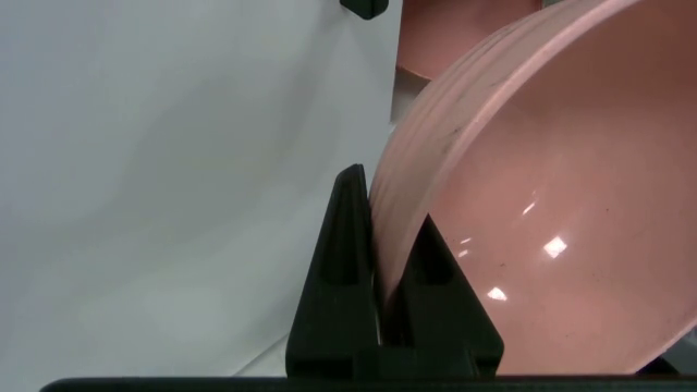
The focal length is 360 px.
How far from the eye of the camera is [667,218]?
139mm

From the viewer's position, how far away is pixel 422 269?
0.295ft

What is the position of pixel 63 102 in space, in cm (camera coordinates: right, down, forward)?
(-9.8, -3.4, 12.2)

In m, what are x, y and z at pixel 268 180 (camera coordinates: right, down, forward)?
(-0.049, -0.014, 0.226)

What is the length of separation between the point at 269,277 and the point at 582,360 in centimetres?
24.5

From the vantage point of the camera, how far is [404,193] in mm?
86

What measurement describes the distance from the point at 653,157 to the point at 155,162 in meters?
0.209

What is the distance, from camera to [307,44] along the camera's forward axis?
17.1 centimetres

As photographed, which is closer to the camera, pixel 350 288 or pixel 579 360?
pixel 350 288

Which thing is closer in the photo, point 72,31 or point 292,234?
point 72,31

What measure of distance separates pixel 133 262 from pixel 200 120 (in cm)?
9.7

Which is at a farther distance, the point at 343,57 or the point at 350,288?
the point at 343,57

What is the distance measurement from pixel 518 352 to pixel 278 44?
172 mm

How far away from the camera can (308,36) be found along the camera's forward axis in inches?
6.65

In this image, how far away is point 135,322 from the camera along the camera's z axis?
0.241 meters

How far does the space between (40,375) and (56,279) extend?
9.2cm

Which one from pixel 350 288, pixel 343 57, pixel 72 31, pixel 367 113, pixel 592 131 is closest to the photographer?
pixel 350 288

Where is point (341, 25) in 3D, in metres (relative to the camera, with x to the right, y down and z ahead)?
(-0.002, -0.088, 0.176)

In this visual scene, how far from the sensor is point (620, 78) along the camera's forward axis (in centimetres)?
12.1

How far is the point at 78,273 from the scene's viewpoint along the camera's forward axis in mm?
180

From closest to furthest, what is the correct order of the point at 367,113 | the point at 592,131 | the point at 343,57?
the point at 592,131, the point at 343,57, the point at 367,113

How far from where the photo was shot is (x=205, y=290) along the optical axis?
0.879ft

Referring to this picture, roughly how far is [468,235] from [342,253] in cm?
8.8
